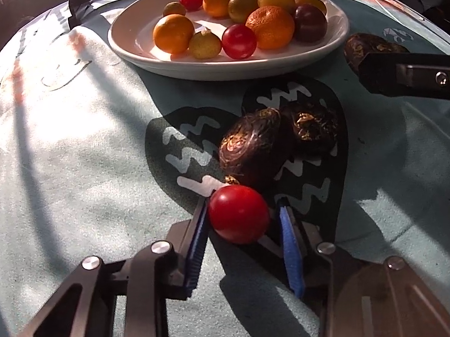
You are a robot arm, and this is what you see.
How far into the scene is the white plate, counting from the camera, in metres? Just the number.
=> 0.216
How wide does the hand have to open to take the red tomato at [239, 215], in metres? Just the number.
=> 0.028
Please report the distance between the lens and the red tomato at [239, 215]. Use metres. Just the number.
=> 0.104
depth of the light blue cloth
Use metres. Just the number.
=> 0.144
